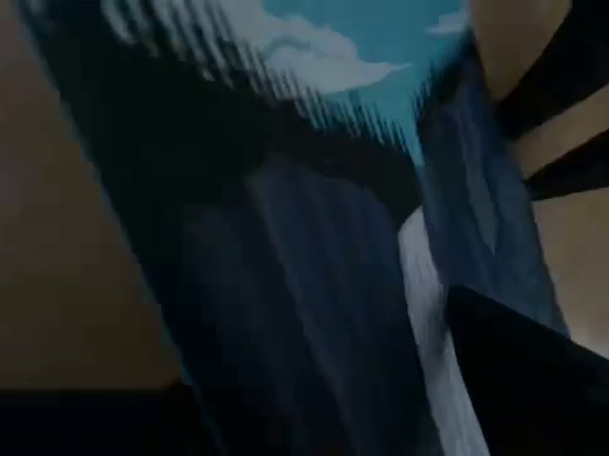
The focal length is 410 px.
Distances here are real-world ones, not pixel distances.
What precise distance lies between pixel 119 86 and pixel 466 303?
8.8 cm

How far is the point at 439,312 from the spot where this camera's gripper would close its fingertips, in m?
0.026

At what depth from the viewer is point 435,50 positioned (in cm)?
13.8

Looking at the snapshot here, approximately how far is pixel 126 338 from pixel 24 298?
1.9 cm

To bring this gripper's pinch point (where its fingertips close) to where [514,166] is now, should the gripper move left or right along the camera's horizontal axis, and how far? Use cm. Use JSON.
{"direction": "right", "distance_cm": 6.1}

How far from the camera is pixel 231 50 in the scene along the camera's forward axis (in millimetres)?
100

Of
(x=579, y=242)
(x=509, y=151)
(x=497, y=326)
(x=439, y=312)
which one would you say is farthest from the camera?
(x=579, y=242)

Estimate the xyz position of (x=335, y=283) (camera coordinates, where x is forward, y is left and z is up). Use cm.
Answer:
(10.6, -0.8, -1.4)

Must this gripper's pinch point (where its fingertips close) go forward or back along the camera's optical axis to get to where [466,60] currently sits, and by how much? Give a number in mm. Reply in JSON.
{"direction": "forward", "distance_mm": 39}

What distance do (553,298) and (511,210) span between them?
51 mm

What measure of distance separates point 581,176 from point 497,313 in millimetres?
90

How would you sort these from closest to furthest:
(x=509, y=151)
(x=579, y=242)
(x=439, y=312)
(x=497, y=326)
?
(x=497, y=326)
(x=439, y=312)
(x=509, y=151)
(x=579, y=242)

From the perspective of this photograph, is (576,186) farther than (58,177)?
Yes

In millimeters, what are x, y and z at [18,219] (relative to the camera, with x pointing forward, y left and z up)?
(79, 51, 1)

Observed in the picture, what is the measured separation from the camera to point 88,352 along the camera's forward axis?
3.31 inches

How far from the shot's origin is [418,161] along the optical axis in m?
0.127

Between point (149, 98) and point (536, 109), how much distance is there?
0.480 feet

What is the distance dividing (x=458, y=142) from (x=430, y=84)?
0.022 meters

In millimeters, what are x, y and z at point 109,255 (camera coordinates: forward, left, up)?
(88, 39, -6)

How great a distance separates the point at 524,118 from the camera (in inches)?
6.32

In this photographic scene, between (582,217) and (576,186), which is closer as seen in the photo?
(576,186)

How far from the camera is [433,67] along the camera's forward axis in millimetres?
136

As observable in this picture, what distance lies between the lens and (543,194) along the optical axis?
0.494 feet

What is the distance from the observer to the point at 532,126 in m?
0.164

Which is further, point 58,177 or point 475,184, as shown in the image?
point 475,184

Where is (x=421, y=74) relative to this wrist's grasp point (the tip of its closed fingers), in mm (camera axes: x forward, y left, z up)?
(25, -17, 71)

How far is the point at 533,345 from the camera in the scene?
0.067 metres
